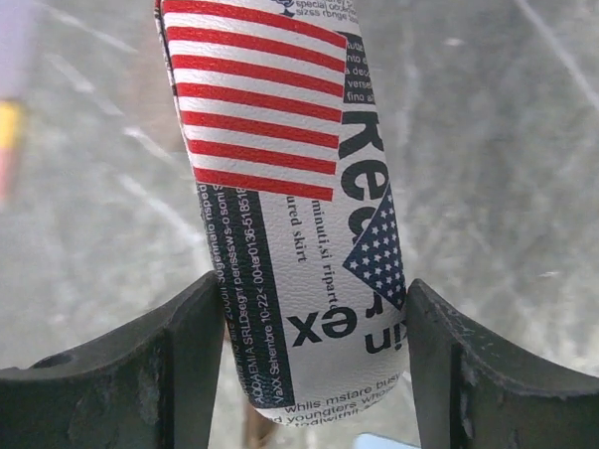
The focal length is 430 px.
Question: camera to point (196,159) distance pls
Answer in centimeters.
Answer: 12.4 centimeters, roughly.

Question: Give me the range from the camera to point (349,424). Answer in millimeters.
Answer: 265 millimeters.

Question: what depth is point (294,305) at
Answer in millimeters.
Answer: It's 126 millimeters away.

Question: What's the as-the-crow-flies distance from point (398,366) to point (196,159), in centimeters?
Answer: I'd say 9.2 centimeters.

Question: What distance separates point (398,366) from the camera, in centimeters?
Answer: I'd estimate 14.0 centimeters.

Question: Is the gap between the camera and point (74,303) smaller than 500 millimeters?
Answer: yes

